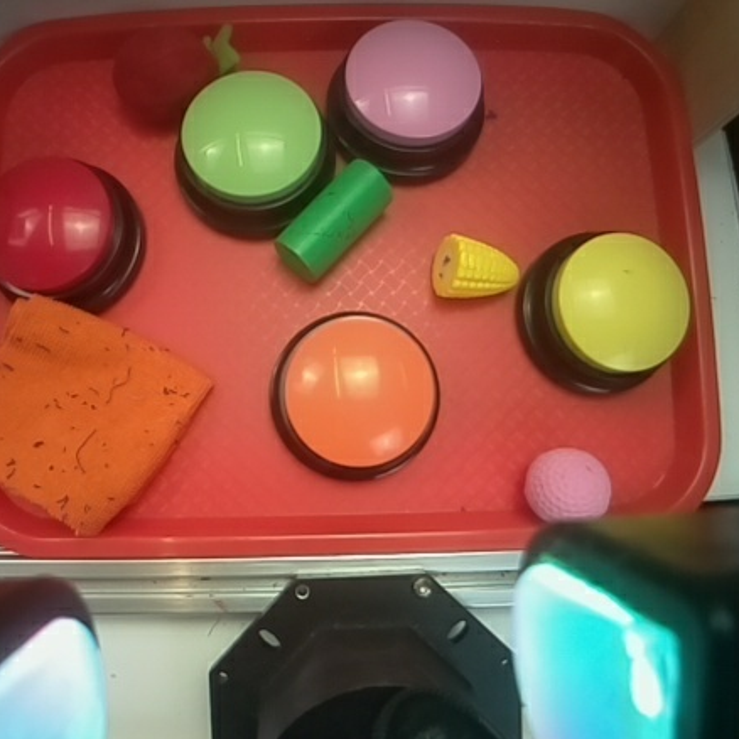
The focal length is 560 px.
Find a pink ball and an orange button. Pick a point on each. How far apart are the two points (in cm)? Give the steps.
Pink ball: pixel (569, 485), depth ~ 26.2 cm
Orange button: pixel (356, 388), depth ~ 26.8 cm
Offset in the image plane ~ 11.1 cm
Depth offset = 26.8 - 26.2 = 0.6 cm
Straight-line distance = sqrt(offset in the image plane**2 + depth offset**2) = sqrt(11.1**2 + 0.6**2) = 11.1 cm
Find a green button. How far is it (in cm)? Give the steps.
Pixel: (253, 142)
Opposite edges: (179, 140), (326, 140)
Size in the image = 326 - 179 = 147 px
Physical size ~ 7.4 cm
Distance = focal length * physical size / size in the image = 560 * 7.4 / 147 = 28.2 cm
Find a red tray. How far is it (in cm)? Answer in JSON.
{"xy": [613, 204], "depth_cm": 31.2}
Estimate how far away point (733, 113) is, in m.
0.271
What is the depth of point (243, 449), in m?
0.301
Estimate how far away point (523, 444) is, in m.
0.304
